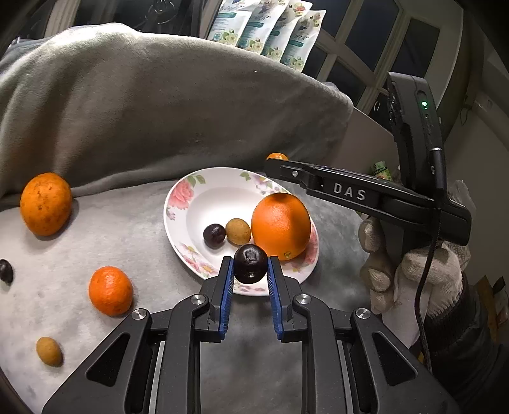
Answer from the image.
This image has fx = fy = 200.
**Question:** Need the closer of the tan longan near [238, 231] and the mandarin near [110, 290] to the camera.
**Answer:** mandarin

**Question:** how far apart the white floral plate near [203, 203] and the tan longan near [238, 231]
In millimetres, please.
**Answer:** 61

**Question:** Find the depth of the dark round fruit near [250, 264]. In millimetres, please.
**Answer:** 109

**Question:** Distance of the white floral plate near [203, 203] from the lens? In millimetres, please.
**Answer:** 231

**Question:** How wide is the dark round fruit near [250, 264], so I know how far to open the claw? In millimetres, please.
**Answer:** 20

